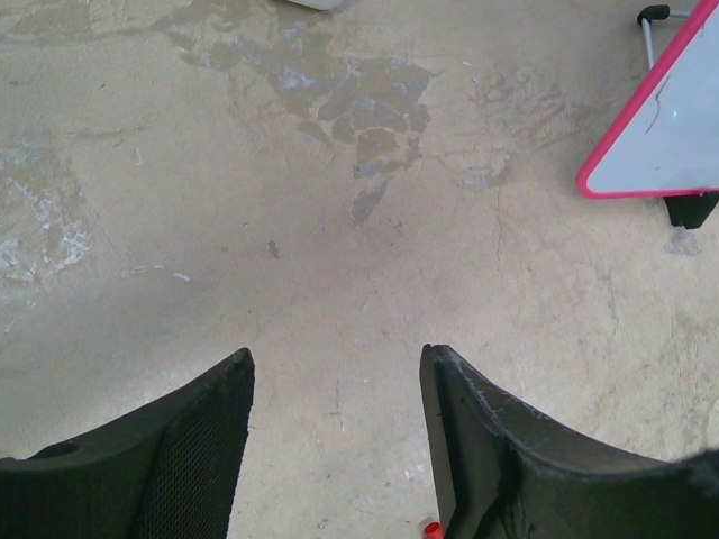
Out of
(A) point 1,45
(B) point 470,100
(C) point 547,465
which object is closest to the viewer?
(C) point 547,465

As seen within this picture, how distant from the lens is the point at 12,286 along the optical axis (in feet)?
0.836

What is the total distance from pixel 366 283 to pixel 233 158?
10.9cm

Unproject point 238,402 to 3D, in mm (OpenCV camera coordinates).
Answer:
(-31, 34, 125)

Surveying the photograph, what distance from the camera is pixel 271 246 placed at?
0.287 m

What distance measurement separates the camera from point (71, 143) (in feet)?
0.885

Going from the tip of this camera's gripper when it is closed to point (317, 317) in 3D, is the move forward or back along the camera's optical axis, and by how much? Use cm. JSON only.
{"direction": "forward", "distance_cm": 14.0}

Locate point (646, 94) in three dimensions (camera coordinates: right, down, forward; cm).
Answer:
(15.1, -9.2, 24.8)

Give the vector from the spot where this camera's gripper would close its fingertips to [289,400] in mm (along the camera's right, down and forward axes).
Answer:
(-36, 50, 130)

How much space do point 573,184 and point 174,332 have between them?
28.1 cm

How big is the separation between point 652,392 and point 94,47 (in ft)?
1.383

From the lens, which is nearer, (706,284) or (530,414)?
(530,414)

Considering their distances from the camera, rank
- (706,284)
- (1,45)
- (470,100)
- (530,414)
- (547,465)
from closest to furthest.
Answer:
(547,465) → (530,414) → (1,45) → (470,100) → (706,284)

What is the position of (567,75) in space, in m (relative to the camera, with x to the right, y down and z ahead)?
(0.153, -0.143, 0.350)

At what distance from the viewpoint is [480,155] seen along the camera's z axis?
325mm

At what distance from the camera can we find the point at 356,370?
28.9 cm

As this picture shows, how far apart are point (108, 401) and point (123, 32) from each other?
0.210 meters

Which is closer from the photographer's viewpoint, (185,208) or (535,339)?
(185,208)

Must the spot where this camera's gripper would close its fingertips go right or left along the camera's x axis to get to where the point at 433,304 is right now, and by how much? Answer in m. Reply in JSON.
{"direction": "right", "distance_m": 0.051}

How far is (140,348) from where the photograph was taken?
0.868ft

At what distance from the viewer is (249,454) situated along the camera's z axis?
0.270m

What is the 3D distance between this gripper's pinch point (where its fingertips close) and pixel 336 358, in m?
0.142

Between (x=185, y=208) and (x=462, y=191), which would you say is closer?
(x=185, y=208)

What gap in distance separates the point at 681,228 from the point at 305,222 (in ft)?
0.931

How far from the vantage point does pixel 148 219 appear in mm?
274

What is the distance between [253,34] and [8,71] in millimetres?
136

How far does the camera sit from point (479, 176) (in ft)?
1.060
